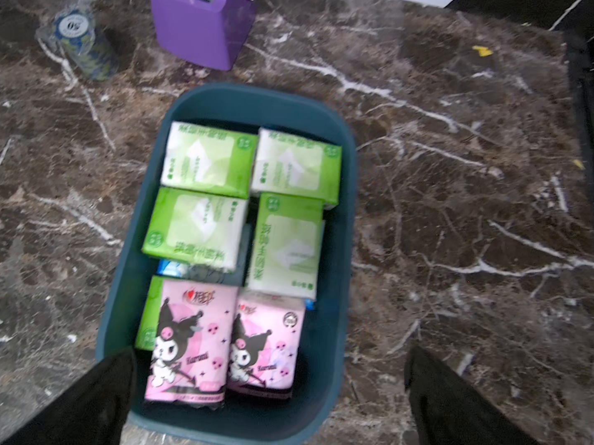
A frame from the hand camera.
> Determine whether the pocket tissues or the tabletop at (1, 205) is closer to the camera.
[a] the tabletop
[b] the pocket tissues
[b]
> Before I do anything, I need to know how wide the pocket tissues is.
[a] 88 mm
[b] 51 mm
[b]
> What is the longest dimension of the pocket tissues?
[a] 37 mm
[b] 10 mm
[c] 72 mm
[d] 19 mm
[c]
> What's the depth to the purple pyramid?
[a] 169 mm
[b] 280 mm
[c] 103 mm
[b]
